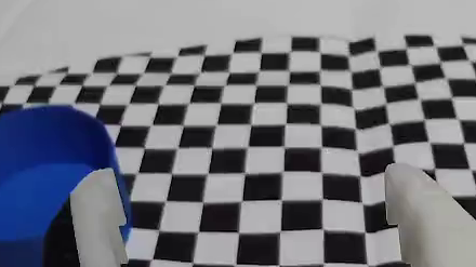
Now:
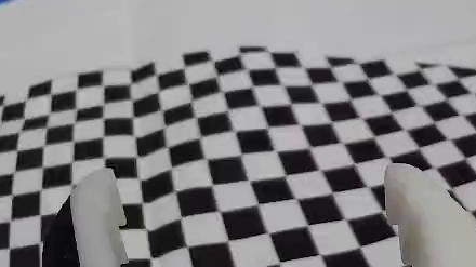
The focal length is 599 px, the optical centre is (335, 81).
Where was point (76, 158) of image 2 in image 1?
[289, 121]
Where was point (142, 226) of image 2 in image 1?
[358, 199]
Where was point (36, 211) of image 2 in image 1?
[239, 168]
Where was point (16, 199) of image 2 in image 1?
[216, 153]
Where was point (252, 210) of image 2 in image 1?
[473, 199]
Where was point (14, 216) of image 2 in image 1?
[212, 170]
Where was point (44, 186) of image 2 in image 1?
[251, 144]
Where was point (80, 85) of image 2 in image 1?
[294, 48]
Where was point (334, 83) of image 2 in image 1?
out of view
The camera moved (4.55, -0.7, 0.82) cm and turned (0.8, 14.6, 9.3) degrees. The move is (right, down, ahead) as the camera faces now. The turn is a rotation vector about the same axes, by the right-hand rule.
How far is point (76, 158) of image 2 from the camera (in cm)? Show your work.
Match in image 1: (289, 121)
Lens distortion: too large to triangulate
Depth ≈ 31.8 cm
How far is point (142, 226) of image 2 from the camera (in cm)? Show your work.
Match in image 1: (358, 199)
Lens distortion: too large to triangulate
Depth ≈ 28.0 cm
